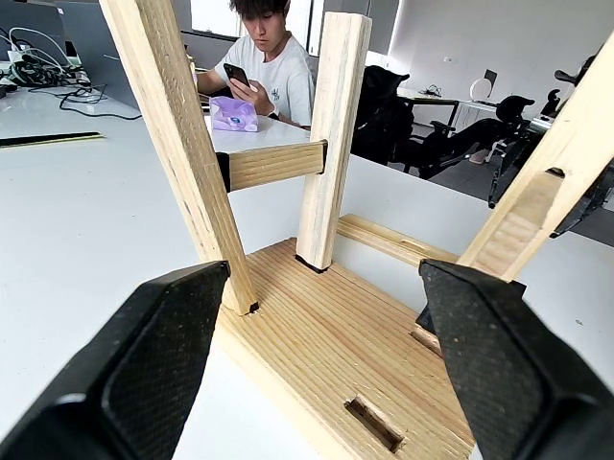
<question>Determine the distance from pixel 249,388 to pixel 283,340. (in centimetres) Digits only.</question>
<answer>4.0</answer>
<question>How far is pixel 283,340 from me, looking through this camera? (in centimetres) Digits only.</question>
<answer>22.2</answer>
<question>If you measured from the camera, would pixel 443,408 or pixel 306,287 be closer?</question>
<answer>pixel 443,408</answer>
